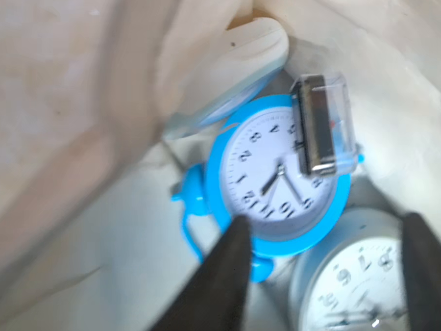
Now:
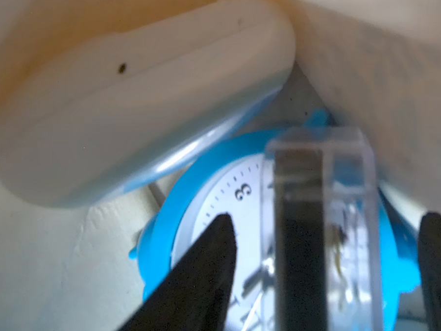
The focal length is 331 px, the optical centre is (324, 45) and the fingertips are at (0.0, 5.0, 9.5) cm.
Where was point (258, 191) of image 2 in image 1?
[266, 135]
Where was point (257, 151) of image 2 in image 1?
[264, 109]
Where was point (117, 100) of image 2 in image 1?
[229, 59]
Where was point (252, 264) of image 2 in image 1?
[265, 176]
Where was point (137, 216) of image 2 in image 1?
[171, 175]
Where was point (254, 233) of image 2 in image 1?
[266, 158]
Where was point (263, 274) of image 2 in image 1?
[277, 177]
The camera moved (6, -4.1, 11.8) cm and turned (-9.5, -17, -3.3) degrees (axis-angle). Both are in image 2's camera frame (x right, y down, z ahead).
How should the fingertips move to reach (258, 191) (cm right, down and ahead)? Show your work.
In image 1: (266, 135)
Lens distortion: small
Without the rotation = (266, 135) rotated by (9.5, 17, 3.3) degrees = (362, 77)
Parallax in y = 77 - 191 = -114 px
Pixels from centre = 77 - 45 = 32 px
Depth = (focal length * move down - pixels from centre * move ahead) / parallax = (331 * (-4.1) - 32 * 11.8) / (-114) = (-1357.1 - 377.6) / (-114) = -1734.7 / (-114) = 15.2 cm
Right of the camera: about -3.1 cm
Down from the camera: about 6.3 cm
From the fingertips = (right, down, depth) - fingertips = (-3.1, 6.3, 15.2) - (0.0, 5.0, 9.5) = (-3.1, 1.3, 5.7) cm
Between the fingers? no
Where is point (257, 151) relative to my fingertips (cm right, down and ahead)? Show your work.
In image 1: (264, 109)
Lens distortion: small
Without the rotation = (264, 109) rotated by (9.5, 17, 3.3) degrees = (361, 52)
Parallax in x = 361 - 257 = 104 px
Pixels from centre = 361 - 324 = 37 px
Depth = (focal length * move right - pixels from centre * move ahead) / parallax = (331 * 6 - 37 * 11.8) / 104 = (1986 - 436.6) / 104 = 1549.4 / 104 = 14.9 cm
Right of the camera: about -3.0 cm
Down from the camera: about 4.5 cm
From the fingertips = (right, down, depth) - fingertips = (-3.0, 4.5, 14.9) - (0.0, 5.0, 9.5) = (-3.0, -0.5, 5.4) cm
Between the fingers? no
